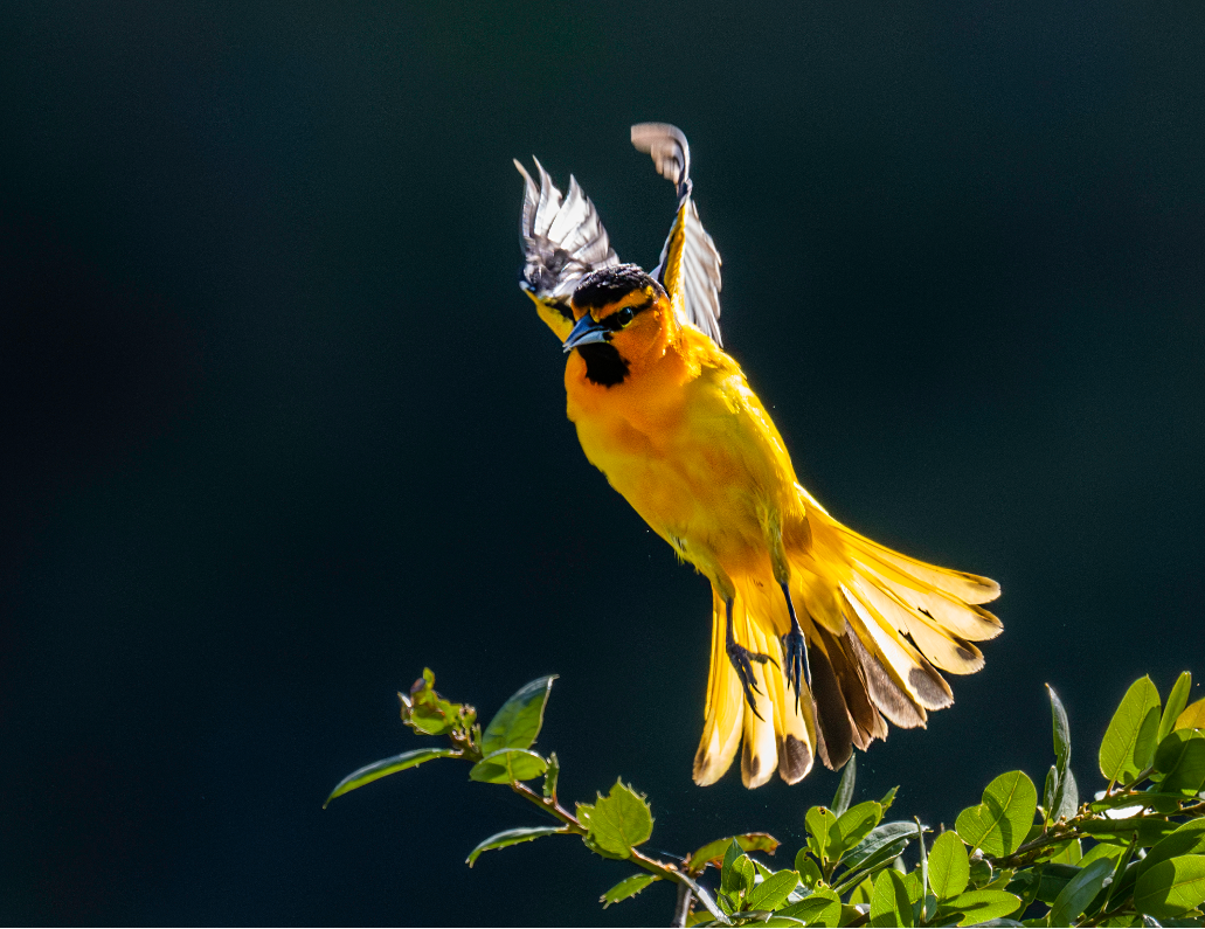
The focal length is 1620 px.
Input: Along whichever side is longest, how long is the bird at column 736, row 499?
a: 4.9 centimetres b: 10.4 centimetres c: 22.0 centimetres d: 46.4 centimetres
Output: c
Input: What depth does the camera see the bird at column 736, row 499 at?
a: 14.2 centimetres b: 51.5 centimetres c: 27.1 centimetres
Output: b
